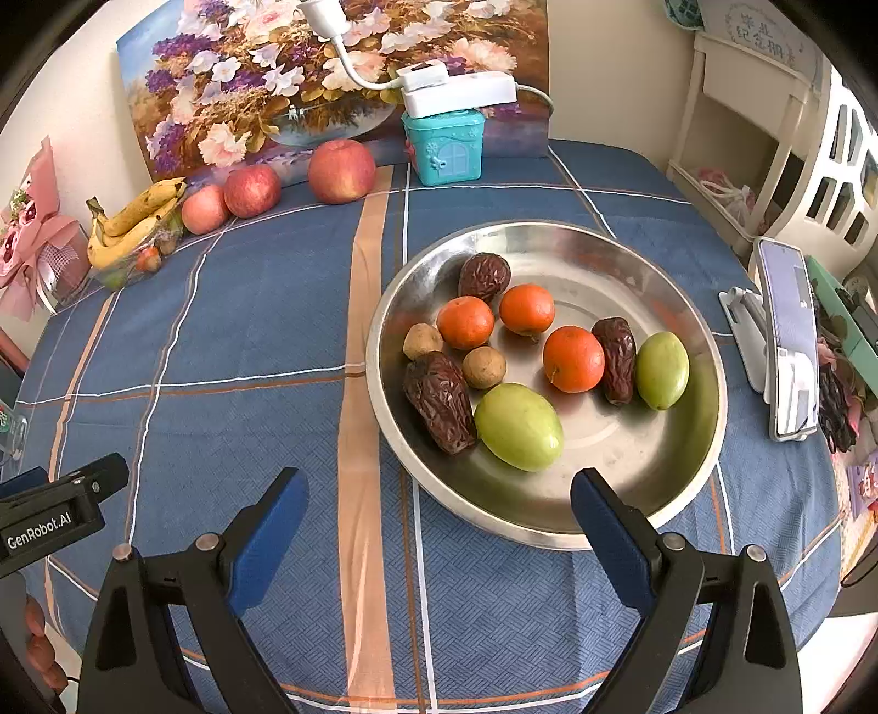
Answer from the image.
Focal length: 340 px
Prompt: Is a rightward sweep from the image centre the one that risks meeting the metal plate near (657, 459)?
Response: Yes.

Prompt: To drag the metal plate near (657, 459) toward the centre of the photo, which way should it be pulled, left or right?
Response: Left.

